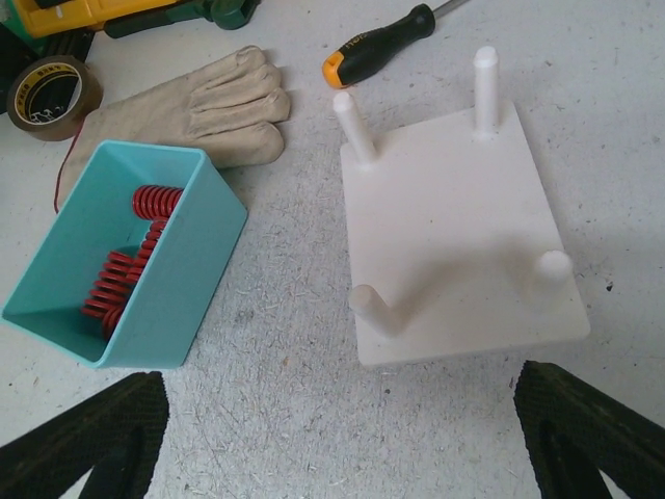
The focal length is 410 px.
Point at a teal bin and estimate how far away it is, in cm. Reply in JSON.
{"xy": [96, 222], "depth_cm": 30.7}
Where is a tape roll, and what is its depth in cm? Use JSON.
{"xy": [31, 94], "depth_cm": 46.2}
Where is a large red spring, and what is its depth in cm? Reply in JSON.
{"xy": [153, 202], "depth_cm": 31.8}
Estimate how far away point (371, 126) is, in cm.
31.3
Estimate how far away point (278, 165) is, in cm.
32.9
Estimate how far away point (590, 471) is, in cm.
7.7
